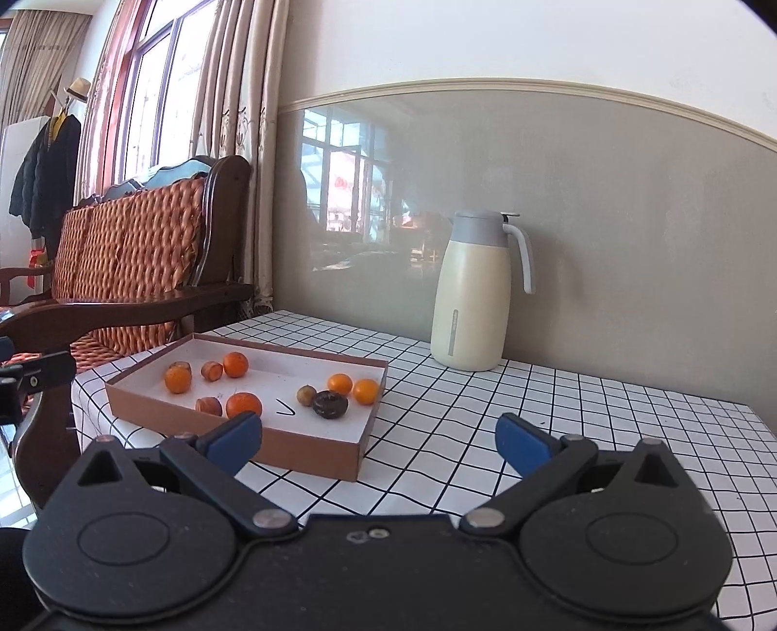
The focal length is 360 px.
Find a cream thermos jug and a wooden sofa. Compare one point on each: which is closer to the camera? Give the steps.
Cream thermos jug: at (473, 296), depth ≈ 59.1 cm
Wooden sofa: at (121, 272), depth ≈ 98.8 cm
Comparison: 59.1 < 98.8
Closer to the camera: cream thermos jug
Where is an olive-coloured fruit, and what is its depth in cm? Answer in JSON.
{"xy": [306, 394], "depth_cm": 46.2}
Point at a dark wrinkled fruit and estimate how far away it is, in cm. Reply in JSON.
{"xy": [329, 403], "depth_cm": 44.3}
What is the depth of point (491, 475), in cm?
35.2
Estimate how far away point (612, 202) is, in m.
0.560
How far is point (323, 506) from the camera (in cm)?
29.9
